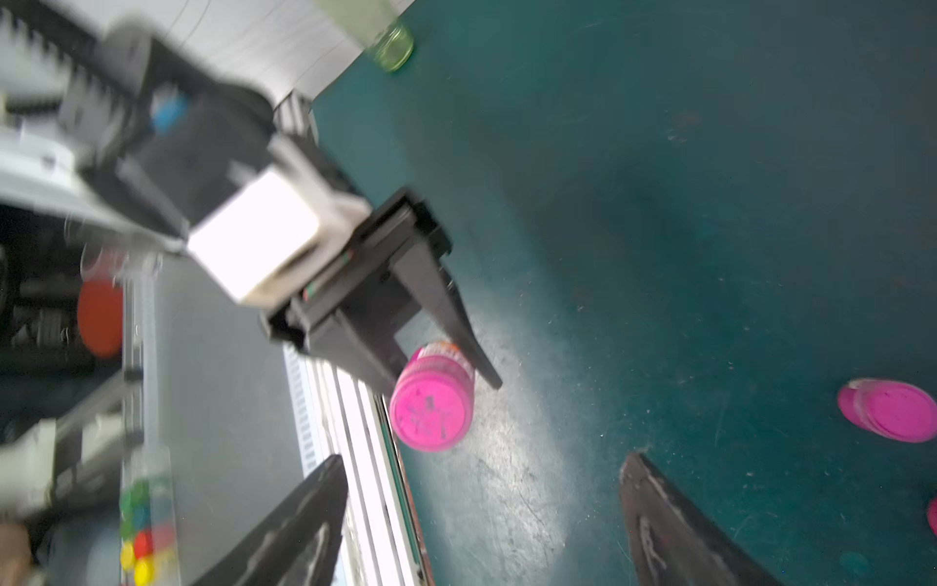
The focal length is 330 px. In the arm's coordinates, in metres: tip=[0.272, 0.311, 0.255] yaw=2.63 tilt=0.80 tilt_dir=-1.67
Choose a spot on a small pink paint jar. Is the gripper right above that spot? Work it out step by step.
Small pink paint jar: at (434, 391)
Going straight down, the gripper lands at: (578, 407)
Error right in the picture ≈ -0.028 m
Error up in the picture ≈ 0.020 m
Picture right, in the arm's axes = (cos(yaw), sin(yaw)) = (cos(2.63), sin(2.63)) = (-0.872, 0.490)
Picture up, in the arm's axes = (-sin(yaw), cos(yaw)) = (-0.490, -0.872)
Move = error right × picture right + error up × picture up = -0.028 × (-0.872, 0.490) + 0.020 × (-0.490, -0.872) = (0.015, -0.031) m
New position = tip + move = (0.272, 0.311) + (0.015, -0.031) = (0.287, 0.280) m
Length of the move = √(0.015² + (-0.031)²) = 0.034 m
Lined up (within 0.02 m)? 0.034 ≥ 0.02, so no
